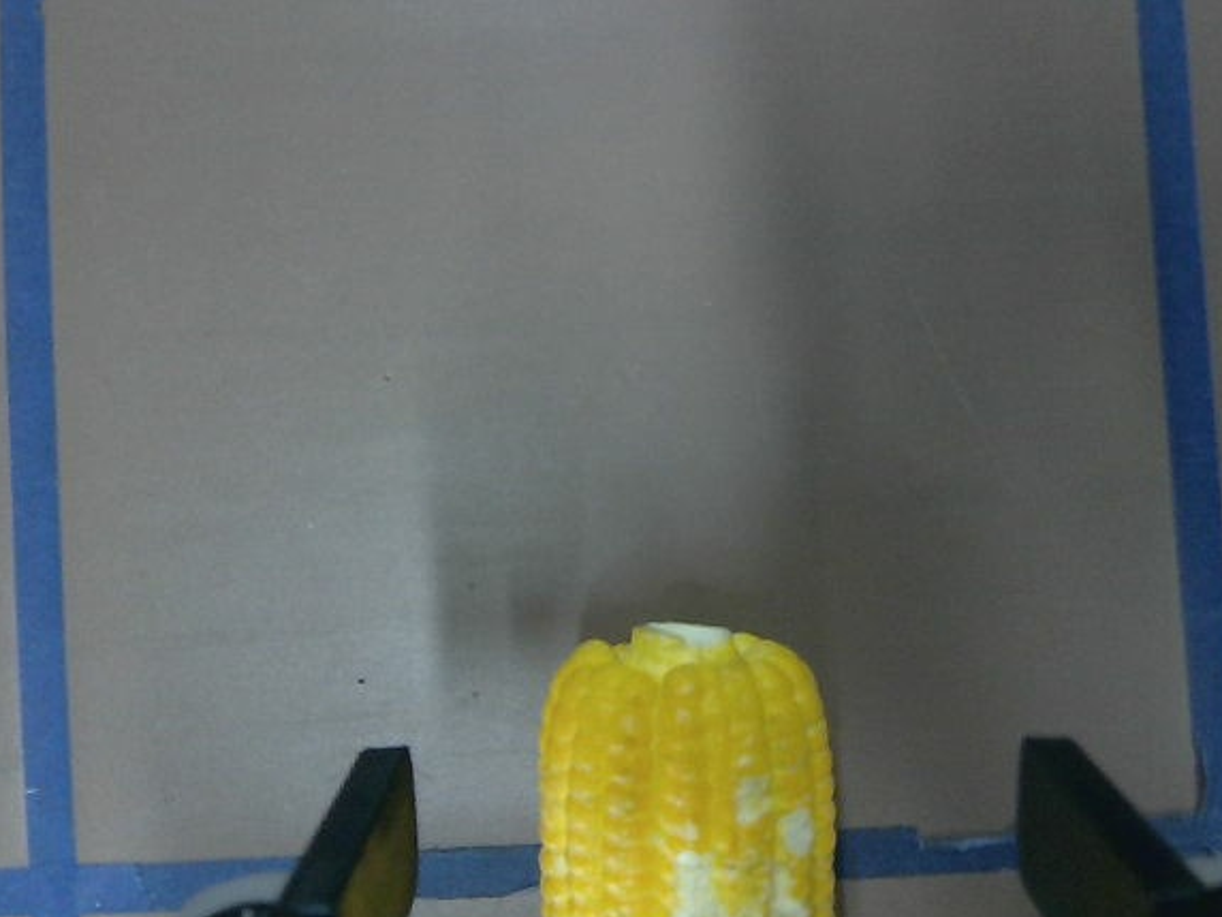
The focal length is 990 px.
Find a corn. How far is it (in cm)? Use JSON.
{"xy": [684, 744], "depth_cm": 15.5}
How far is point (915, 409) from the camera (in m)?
0.203
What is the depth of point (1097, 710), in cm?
20.0
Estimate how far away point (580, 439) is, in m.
0.204
